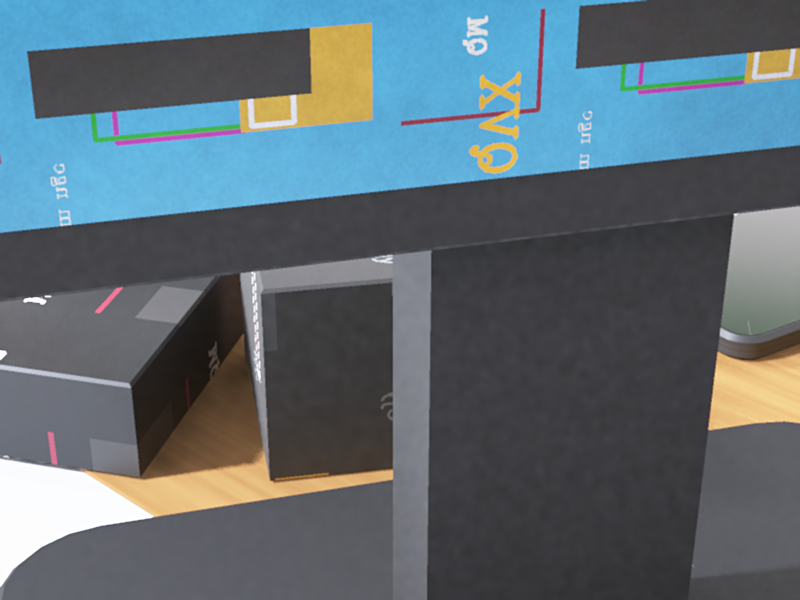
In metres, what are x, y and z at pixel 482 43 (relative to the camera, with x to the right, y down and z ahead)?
(0.012, -0.038, 0.219)

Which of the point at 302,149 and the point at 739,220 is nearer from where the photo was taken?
the point at 302,149

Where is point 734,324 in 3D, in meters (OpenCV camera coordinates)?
(0.098, 0.007, 0.434)

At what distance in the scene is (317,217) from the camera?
226 millimetres

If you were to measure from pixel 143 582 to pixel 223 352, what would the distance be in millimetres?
112

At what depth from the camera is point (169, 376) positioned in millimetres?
390

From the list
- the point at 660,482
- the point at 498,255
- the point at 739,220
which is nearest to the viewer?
the point at 498,255

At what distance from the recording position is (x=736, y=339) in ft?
1.407

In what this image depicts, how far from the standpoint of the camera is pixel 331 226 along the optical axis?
227 millimetres

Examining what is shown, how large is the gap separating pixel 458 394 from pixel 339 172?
2.17 inches

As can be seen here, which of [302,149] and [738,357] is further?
[738,357]

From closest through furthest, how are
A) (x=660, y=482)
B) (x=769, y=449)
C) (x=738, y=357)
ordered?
(x=660, y=482) → (x=769, y=449) → (x=738, y=357)

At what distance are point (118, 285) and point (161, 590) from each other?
0.123m

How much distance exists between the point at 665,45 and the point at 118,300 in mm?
216

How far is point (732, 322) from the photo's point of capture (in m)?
0.435

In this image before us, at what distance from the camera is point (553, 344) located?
0.260 meters

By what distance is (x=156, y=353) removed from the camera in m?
0.380

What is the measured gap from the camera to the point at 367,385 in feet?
1.212

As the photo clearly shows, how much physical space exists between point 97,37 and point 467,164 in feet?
0.195

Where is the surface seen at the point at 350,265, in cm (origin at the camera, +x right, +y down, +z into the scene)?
(-1.2, -0.8, 36.3)

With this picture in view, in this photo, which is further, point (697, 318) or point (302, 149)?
point (697, 318)

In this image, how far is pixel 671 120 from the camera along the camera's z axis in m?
0.234

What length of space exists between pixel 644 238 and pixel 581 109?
35mm
